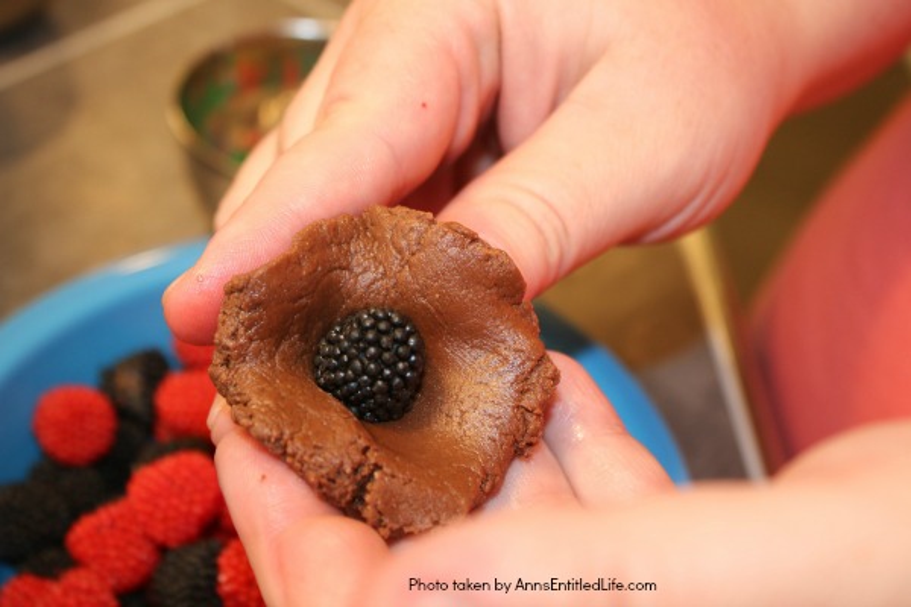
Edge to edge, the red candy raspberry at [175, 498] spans 0.7 in.
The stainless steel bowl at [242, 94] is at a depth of 13.7 in.
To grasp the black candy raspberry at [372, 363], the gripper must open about 0.7 in.
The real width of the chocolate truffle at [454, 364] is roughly 2.1 in.
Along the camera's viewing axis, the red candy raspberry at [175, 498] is 9.9 in out.
